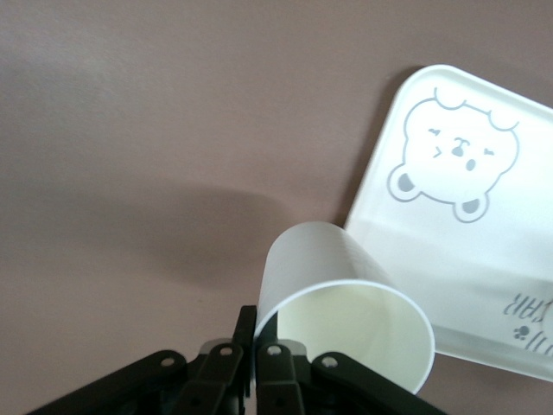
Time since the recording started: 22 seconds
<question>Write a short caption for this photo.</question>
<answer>Robot gripper at a white cup beside a bear-print tray</answer>
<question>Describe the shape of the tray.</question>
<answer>Rectangular with rounded corners</answer>
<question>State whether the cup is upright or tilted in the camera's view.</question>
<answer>Tilted</answer>
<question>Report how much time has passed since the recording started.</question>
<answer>22 seconds have passed since the recording started.</answer>
<question>From this vantage point, how far off is the cup @ (337,295)?</question>
<answer>21.1cm</answer>
